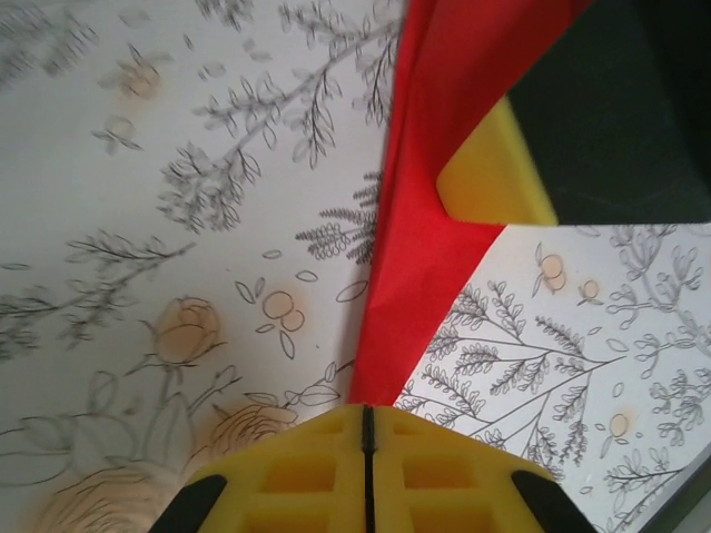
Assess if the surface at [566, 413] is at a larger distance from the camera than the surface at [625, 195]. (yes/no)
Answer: Yes.
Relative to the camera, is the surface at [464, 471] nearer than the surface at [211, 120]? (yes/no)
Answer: Yes.
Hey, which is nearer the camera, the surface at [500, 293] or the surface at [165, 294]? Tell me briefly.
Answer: The closer one is the surface at [165, 294].
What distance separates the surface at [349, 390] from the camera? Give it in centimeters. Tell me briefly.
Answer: 13.3 centimeters, roughly.
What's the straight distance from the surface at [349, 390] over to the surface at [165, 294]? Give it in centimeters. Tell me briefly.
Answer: About 6.1 centimeters.
